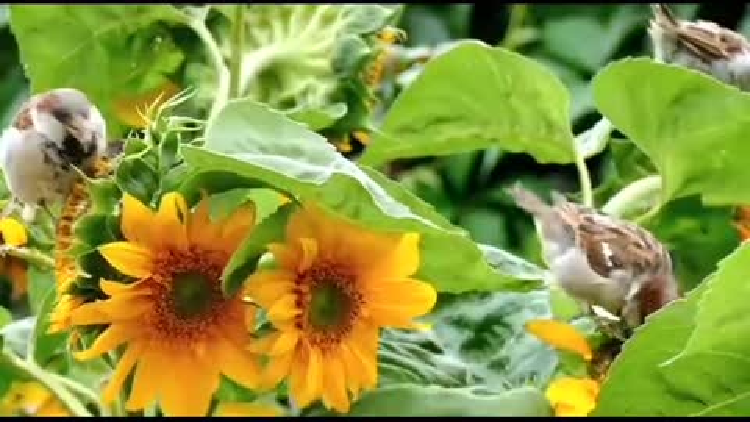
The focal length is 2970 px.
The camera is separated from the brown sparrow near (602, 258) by 1.908 m.
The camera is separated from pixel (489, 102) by 2.122 m.
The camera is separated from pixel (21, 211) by 1.960 m.
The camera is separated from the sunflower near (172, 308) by 1.884 m.
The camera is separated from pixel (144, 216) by 1.839 m.
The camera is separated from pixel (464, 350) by 2.047 m.
